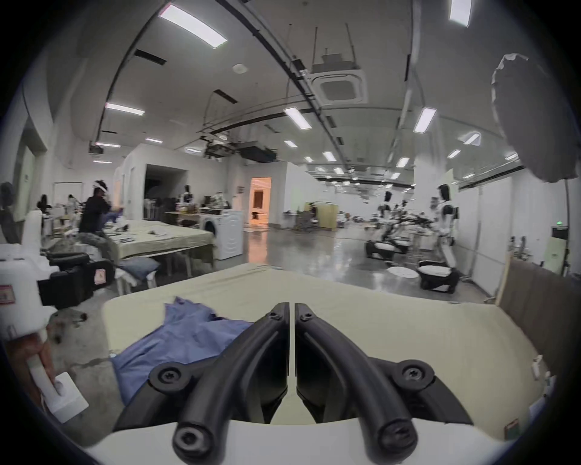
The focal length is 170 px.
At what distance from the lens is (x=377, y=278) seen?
8.127 ft

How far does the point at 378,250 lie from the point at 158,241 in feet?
12.85

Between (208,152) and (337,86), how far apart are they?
6.54m

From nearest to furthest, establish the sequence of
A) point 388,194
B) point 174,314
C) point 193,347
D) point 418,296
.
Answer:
point 193,347, point 174,314, point 418,296, point 388,194

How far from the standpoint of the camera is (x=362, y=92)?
2.37 metres

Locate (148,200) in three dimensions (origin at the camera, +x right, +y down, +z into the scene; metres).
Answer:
(-5.053, -1.151, 4.729)

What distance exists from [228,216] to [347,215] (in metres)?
6.62

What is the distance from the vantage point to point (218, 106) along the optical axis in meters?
5.68

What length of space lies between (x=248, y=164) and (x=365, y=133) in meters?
6.08

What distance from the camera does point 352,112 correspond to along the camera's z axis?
5.67 meters

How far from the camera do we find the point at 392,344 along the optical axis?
480 mm

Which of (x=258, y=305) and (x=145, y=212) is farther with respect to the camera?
(x=145, y=212)

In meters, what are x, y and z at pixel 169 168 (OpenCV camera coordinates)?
(-4.933, -2.621, 5.589)

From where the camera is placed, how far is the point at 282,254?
11.753 feet

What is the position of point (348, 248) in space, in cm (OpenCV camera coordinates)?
(166.9, 46.4, 477.0)

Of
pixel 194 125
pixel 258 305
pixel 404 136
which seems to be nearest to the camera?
pixel 258 305

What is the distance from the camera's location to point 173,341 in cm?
40.5

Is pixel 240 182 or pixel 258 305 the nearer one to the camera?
pixel 258 305

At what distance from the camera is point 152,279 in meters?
1.01

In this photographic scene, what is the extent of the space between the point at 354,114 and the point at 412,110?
2.49 m

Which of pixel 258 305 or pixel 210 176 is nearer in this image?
pixel 258 305

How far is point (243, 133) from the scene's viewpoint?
7318mm

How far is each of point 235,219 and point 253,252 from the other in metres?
0.89
